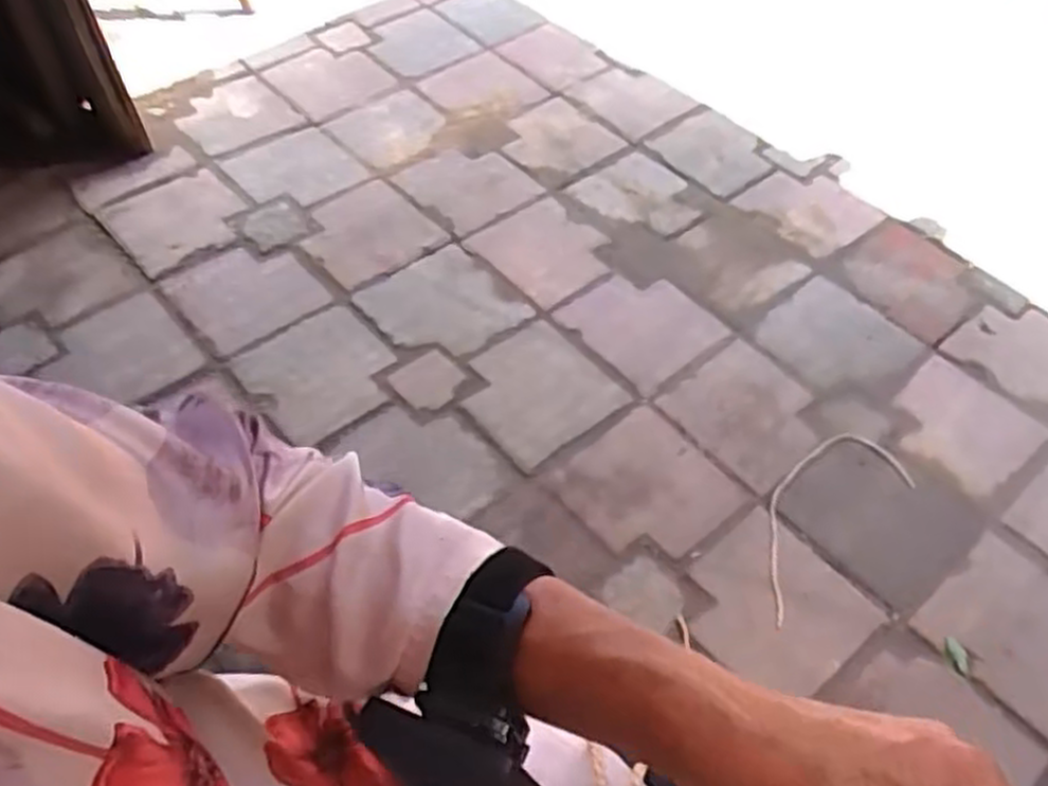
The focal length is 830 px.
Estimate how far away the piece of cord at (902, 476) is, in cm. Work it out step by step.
Edges: (914, 481), (775, 627)
Actual size ≈ 24.5 cm
Size in pixels = sqrt((914 - 775)^2 + (627 - 481)^2) = 202 px
Depth = focal length * actual size / size in pixels = 830 * 24.5 / 202 = 100.7 cm
